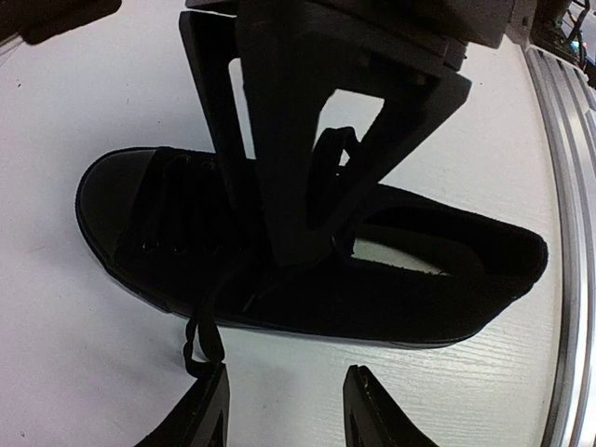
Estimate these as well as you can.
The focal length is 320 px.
<question>At what distance from the camera does pixel (348, 336) appear?</question>
<answer>13.5 cm</answer>
<question>Depth check: is pixel (487, 402) in front of pixel (106, 72) from the camera's point of view?</question>
<answer>yes</answer>
<question>Give the 3D distance separating pixel (396, 230) and pixel (83, 186).</question>
<answer>17.7 cm</answer>
<question>Estimate the camera's range to pixel (396, 230).</question>
<answer>15.5 cm</answer>
<question>From this vantage point, how far off is pixel (83, 186)?</question>
<answer>15.8 cm</answer>
<question>Pixel (82, 279) nearer to the lens than pixel (379, 292)?</question>
<answer>no</answer>
<question>Pixel (106, 72) to pixel (487, 402), how far?</question>
<answer>41.6 cm</answer>
